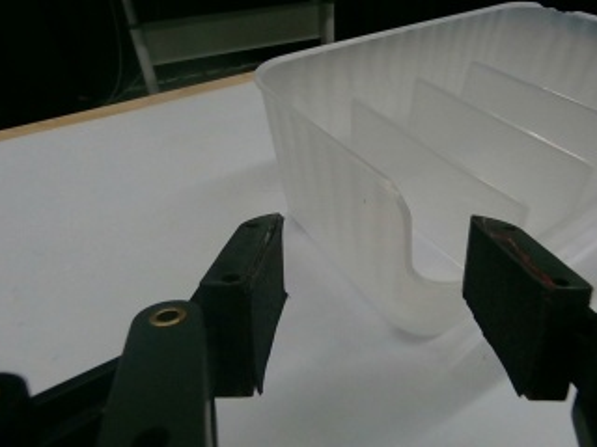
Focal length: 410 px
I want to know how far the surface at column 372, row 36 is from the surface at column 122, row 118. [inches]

roughly 9.4 in

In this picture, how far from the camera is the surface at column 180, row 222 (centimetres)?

roughly 26.4 cm

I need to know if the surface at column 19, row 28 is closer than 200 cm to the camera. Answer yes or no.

yes

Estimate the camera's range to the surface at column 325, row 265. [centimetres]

roughly 23.1 cm

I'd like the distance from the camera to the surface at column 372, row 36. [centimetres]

roughly 23.3 cm

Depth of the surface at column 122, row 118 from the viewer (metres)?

roughly 0.368 m

